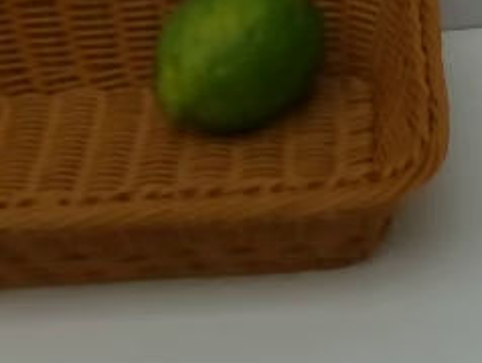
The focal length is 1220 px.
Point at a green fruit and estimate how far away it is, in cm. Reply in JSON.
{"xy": [239, 49], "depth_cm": 57.4}
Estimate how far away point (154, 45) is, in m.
0.64
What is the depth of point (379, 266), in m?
0.55
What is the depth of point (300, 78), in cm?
59.9
